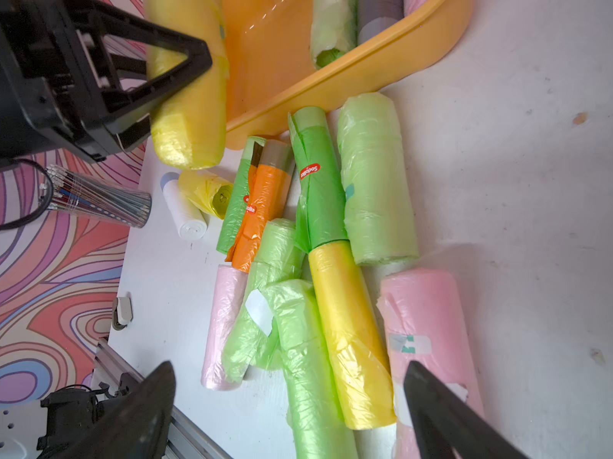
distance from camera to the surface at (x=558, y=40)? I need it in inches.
7.7
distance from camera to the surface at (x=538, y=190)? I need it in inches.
7.4
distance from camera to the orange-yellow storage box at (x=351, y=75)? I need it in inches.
9.4
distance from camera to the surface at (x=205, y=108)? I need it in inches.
7.1
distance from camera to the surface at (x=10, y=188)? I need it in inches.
20.1
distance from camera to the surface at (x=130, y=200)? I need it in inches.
21.8
